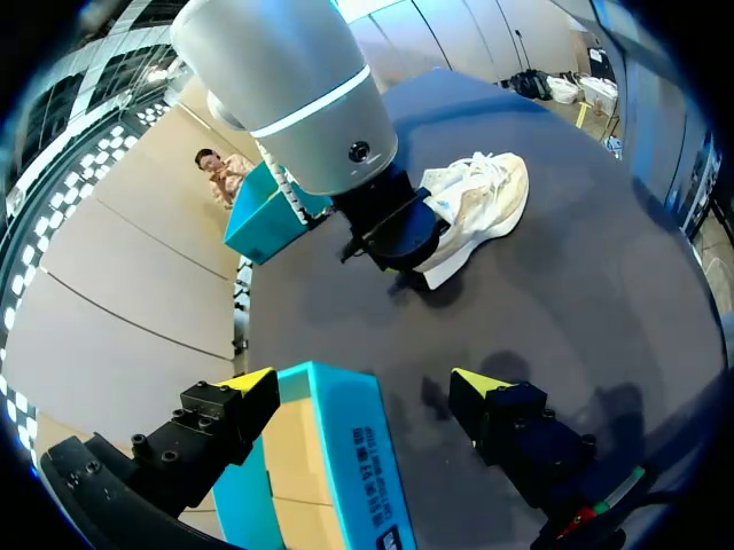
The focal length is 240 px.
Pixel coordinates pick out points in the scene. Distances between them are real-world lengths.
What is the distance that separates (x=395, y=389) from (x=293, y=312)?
0.945ft

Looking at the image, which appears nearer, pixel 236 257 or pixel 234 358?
pixel 234 358

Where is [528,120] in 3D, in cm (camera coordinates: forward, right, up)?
(39.0, 39.7, 39.0)

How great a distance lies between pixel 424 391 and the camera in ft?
1.00

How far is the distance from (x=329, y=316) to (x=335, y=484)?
31.2cm

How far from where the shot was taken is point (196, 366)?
1350 millimetres

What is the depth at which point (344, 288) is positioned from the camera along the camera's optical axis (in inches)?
18.33

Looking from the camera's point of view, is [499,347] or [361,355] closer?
[499,347]

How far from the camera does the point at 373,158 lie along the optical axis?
0.509 feet

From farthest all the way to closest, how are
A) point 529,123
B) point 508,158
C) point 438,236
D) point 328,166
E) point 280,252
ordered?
point 280,252
point 529,123
point 508,158
point 438,236
point 328,166

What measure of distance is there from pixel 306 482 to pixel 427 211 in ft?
1.52

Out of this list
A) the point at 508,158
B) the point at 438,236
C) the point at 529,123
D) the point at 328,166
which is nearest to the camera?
the point at 328,166

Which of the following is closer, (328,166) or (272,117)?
(272,117)

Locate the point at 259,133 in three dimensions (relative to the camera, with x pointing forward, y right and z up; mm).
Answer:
(121, -65, 92)

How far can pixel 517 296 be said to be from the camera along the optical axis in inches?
11.43

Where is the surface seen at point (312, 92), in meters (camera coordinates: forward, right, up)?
(0.103, -0.029, 0.106)

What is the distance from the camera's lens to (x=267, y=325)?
545mm

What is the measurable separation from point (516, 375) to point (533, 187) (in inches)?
12.59

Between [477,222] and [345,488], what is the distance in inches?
14.52

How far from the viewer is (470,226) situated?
1.020 ft

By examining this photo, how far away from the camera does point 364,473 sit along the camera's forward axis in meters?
0.21

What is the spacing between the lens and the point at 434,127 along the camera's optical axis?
0.55 meters

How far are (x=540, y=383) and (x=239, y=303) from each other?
2.38 m
